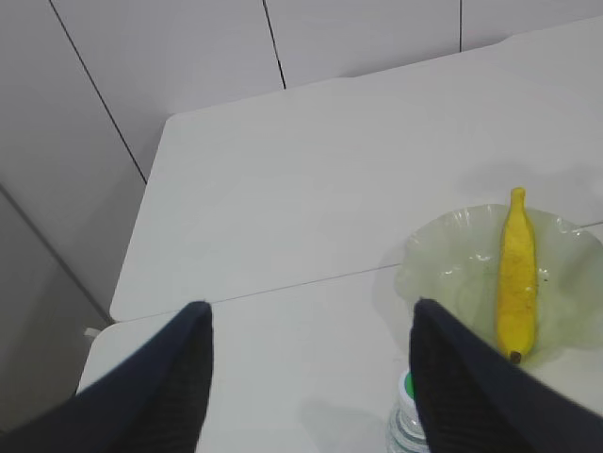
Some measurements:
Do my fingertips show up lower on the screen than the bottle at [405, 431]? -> no
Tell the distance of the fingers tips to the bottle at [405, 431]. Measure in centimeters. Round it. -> around 23 cm
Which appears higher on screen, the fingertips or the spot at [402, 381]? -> the fingertips
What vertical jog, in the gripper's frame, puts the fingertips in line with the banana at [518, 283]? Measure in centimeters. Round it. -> down by 17 cm
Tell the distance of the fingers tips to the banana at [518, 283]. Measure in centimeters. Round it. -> around 43 cm
